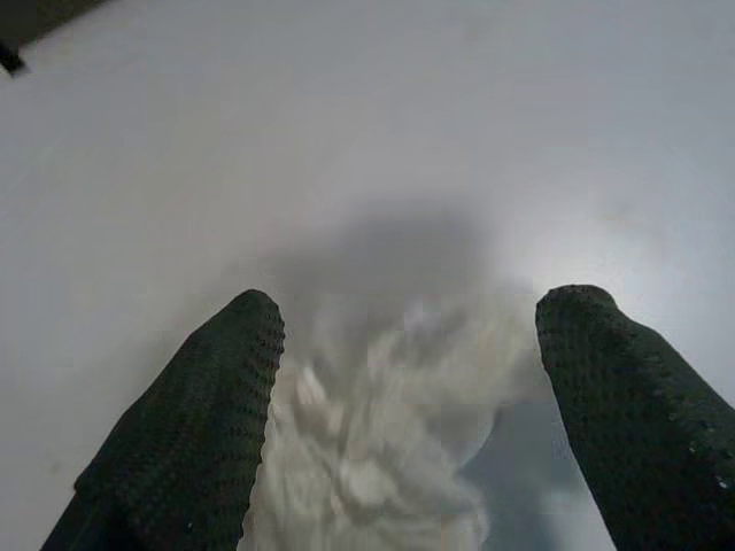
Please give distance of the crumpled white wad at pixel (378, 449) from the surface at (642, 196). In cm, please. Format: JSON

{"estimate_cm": 12.0}

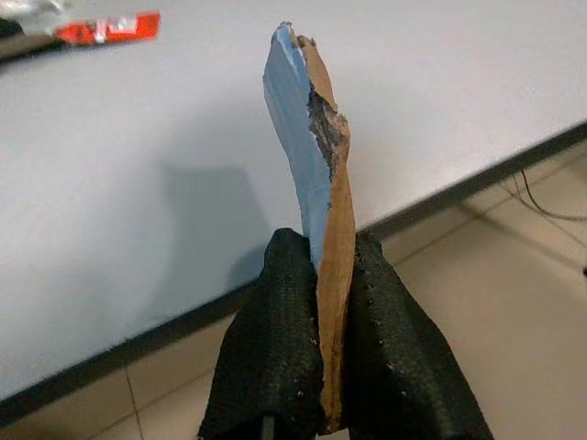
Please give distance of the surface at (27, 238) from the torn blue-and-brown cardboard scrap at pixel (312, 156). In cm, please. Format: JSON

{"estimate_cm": 14.2}

